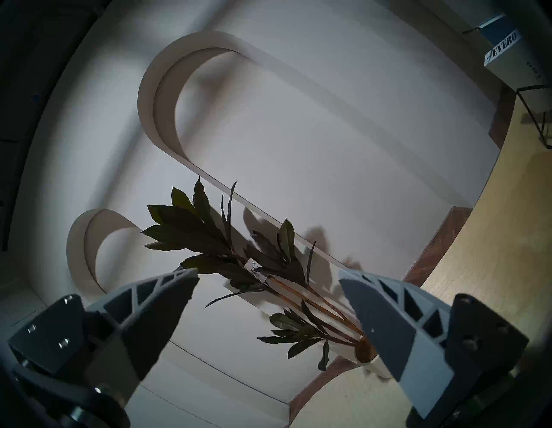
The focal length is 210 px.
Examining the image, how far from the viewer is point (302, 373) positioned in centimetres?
151.0

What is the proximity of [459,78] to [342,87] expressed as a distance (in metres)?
1.055

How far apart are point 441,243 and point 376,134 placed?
2.722ft

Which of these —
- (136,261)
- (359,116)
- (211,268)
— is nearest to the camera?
(211,268)

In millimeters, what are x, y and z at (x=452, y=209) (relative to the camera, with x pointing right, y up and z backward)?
(1263, 20, -1289)

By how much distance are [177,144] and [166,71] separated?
1.701 feet

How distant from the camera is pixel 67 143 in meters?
1.201

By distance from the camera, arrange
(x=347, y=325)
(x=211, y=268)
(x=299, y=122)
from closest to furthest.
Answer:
(x=211, y=268), (x=347, y=325), (x=299, y=122)

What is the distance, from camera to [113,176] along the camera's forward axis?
3.975ft

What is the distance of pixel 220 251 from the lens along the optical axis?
0.973 m

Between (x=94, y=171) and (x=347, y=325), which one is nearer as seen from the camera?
(x=347, y=325)

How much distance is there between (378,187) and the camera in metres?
1.335

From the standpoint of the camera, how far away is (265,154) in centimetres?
134.8

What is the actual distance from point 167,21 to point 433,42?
6.152 ft

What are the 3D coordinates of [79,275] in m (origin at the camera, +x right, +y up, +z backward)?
(-1.484, -0.486, -1.377)

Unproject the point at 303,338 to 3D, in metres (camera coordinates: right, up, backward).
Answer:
(0.152, -0.591, -0.933)

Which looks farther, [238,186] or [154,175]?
[238,186]

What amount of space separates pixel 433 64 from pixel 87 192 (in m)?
2.576

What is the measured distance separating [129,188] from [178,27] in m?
1.047

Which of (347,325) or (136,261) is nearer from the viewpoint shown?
(347,325)

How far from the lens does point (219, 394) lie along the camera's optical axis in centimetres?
137.8

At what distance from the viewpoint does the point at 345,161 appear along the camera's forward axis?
132.5 centimetres

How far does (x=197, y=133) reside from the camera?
1.351 m
